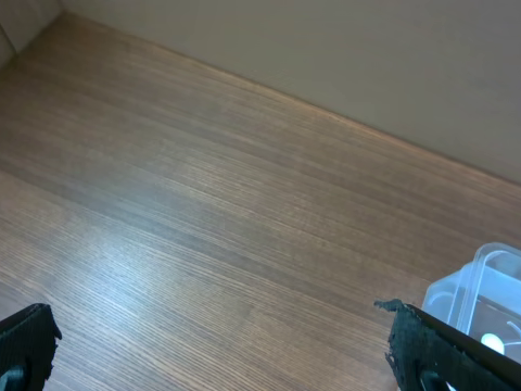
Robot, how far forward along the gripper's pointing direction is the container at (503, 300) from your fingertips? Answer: Approximately 7.9 inches.
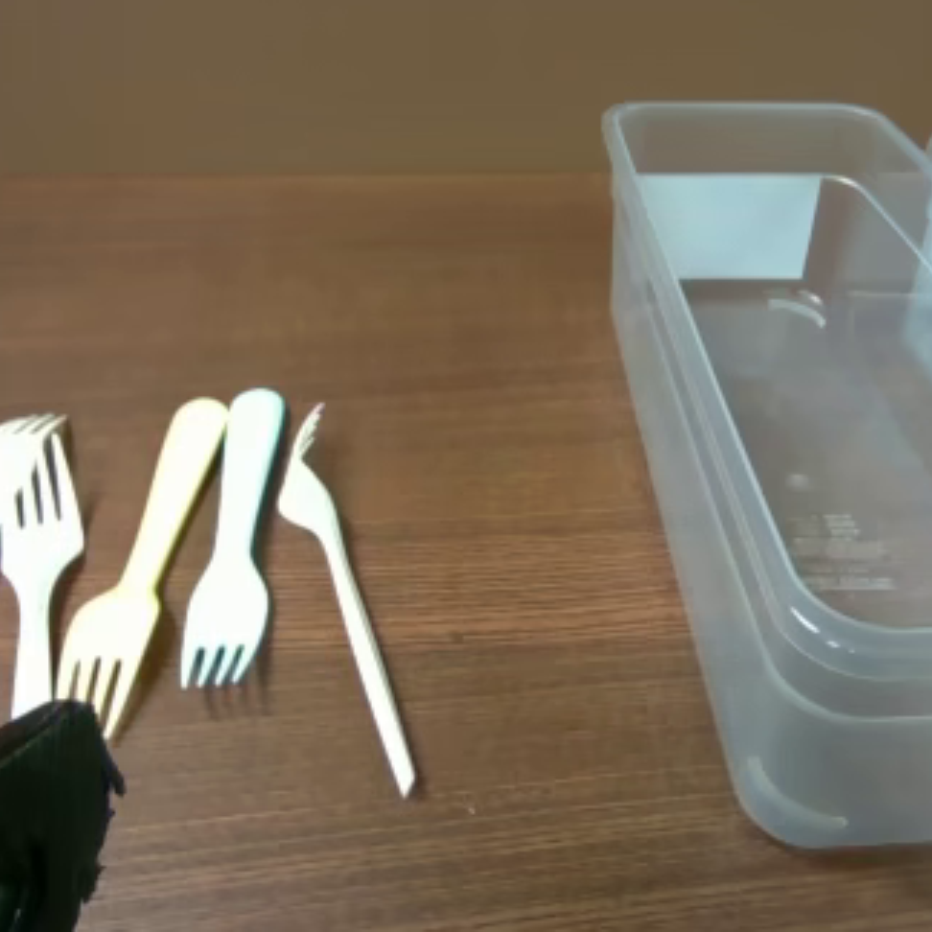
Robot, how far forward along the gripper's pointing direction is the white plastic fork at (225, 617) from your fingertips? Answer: Approximately 6.7 inches.
